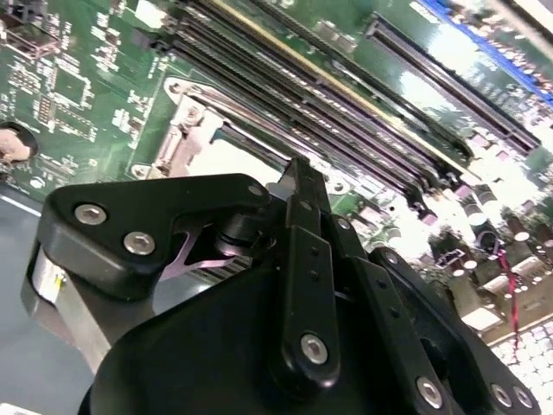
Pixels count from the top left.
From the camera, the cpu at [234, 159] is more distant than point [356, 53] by 30 millimetres.
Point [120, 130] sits 179 millimetres from the camera.
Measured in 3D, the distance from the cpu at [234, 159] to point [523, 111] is 132 millimetres.
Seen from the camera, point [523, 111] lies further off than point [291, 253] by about 59 millimetres.
